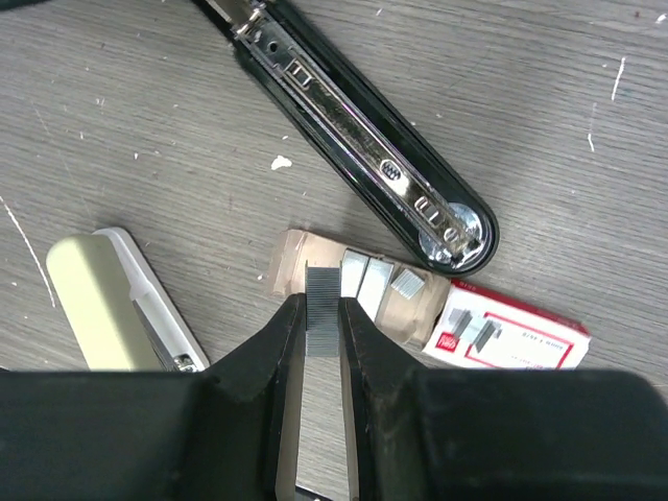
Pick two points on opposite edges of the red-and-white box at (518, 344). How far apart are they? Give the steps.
True size ≈ 6.8 cm
Edges: (440, 316), (576, 365)
Size in the image = sqrt((576 - 440)^2 + (365 - 316)^2) = 145 px
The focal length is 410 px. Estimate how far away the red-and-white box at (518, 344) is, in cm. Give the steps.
Depth = focal length * true size / size in the image = 410 * 6.8 / 145 = 19.2 cm
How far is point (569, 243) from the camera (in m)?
0.191
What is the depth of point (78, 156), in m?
0.231
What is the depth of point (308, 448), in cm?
24.9
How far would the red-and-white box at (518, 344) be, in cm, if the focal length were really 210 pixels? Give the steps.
Depth = focal length * true size / size in the image = 210 * 6.8 / 145 = 9.8 cm
